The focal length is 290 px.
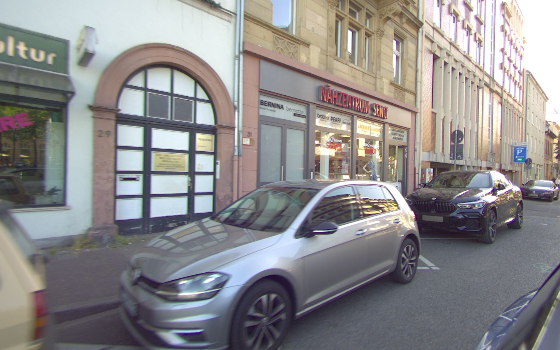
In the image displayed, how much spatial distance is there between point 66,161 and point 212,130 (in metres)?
3.10

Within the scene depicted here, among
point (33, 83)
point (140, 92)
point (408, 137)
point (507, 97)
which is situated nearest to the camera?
point (33, 83)

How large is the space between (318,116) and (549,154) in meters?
55.6

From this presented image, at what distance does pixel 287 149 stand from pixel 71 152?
17.8ft

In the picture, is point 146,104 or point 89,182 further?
point 146,104

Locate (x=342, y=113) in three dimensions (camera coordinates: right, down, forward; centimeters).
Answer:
(245, -205, 1066)

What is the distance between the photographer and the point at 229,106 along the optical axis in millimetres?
7305

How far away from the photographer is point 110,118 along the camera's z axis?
5551 mm

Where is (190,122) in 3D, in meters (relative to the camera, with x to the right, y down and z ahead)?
(-2.02, -1.11, 6.80)

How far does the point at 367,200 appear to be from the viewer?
3.56 meters

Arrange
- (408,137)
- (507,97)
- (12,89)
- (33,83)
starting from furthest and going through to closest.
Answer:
(507,97), (408,137), (12,89), (33,83)

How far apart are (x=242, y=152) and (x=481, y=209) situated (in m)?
5.63

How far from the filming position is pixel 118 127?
5890 mm

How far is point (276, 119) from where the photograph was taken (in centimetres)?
840

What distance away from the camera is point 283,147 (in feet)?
28.2

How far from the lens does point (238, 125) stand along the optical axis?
7.39 m

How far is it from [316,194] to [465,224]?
506 cm

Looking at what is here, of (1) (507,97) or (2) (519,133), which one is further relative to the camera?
(2) (519,133)

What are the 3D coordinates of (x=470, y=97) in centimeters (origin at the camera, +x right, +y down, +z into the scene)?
(1345, -490, 2002)

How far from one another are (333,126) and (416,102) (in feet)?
22.1

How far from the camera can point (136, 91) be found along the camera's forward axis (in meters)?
6.11

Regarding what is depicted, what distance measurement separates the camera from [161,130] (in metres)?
6.47

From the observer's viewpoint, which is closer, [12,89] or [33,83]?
[33,83]
